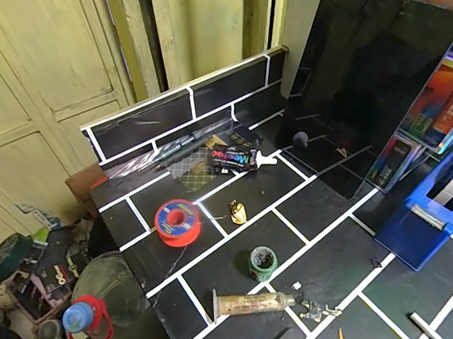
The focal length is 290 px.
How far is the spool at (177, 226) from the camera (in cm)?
37.0
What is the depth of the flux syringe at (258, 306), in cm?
31.3
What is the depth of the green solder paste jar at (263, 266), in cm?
32.9
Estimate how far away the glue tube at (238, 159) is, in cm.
44.1
